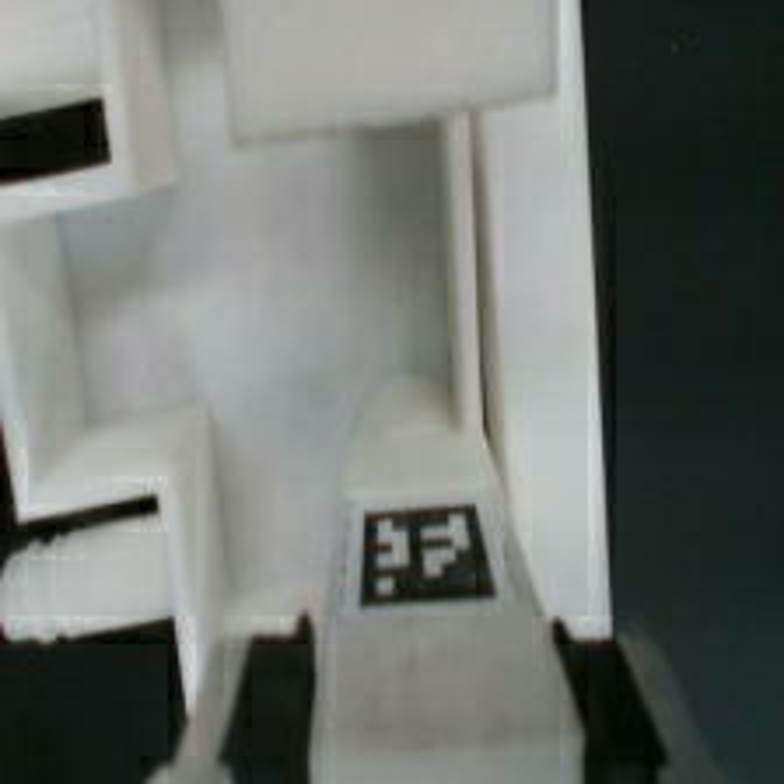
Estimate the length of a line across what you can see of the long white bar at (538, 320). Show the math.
True span ≈ 2.3 cm
Edges: (485, 323), (597, 317)
Span in pixels = sqrt((597 - 485)^2 + (323 - 317)^2) = 112 px
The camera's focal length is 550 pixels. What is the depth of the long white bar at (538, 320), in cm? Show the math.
Depth = focal length * true span / span in pixels = 550 * 2.3 / 112 = 11.3 cm
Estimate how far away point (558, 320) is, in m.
0.115
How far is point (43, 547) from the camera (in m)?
0.136
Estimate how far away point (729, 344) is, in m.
0.145
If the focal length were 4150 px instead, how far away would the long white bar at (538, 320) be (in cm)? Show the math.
Depth = focal length * true span / span in pixels = 4150 * 2.3 / 112 = 85.2 cm
